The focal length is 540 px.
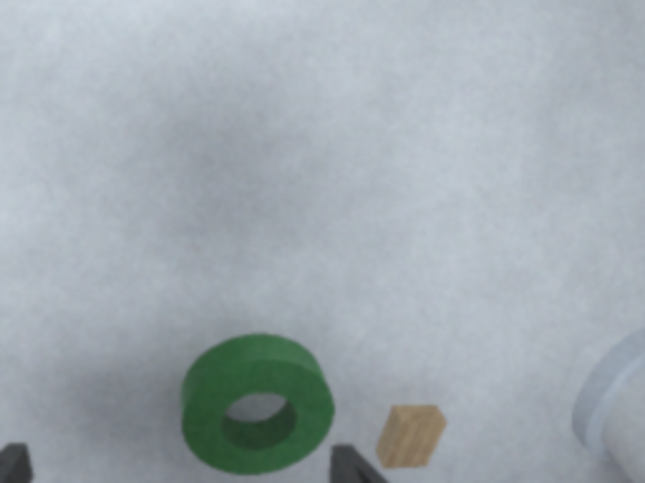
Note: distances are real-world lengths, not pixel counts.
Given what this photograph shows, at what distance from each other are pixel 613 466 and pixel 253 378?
307mm

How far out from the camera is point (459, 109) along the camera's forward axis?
20.2cm

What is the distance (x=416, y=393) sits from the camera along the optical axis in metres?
0.252

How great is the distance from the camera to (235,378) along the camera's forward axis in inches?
7.85

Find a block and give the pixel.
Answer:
(409, 436)

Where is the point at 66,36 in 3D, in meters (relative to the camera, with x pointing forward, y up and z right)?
(0.155, 0.070, -0.081)

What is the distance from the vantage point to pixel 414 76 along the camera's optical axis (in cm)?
19.2

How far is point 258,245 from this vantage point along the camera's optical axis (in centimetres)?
20.1

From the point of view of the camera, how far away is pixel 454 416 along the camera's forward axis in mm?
266

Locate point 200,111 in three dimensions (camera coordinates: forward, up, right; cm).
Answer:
(17.7, 4.5, -4.1)

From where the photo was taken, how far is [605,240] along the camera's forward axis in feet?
0.813

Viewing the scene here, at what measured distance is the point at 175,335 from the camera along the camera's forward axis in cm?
20.7
